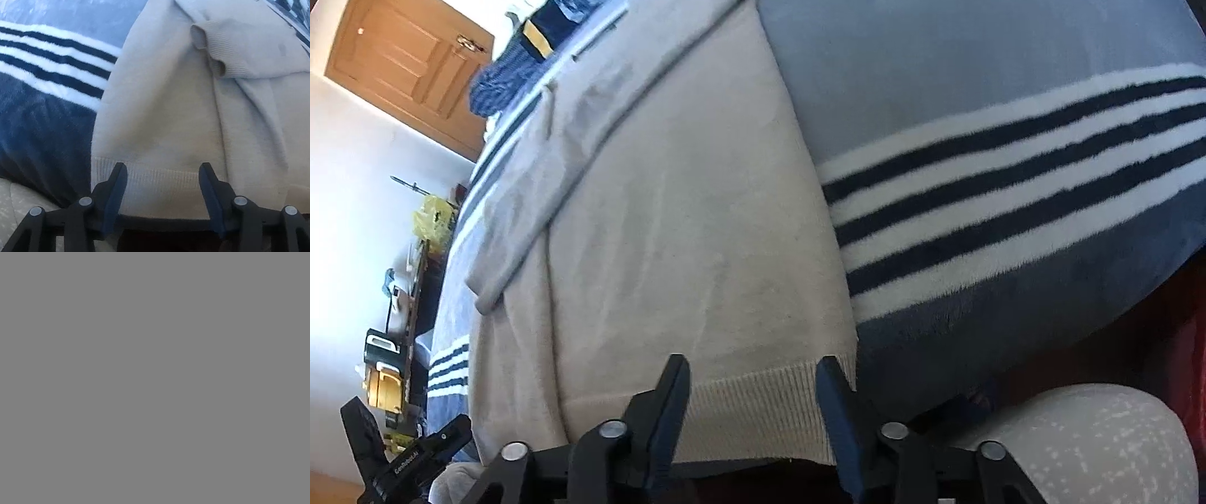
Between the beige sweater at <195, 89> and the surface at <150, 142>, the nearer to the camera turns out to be the surface at <150, 142>.
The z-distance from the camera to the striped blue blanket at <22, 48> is 0.169 m.
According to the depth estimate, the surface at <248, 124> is 0.189 m from the camera.
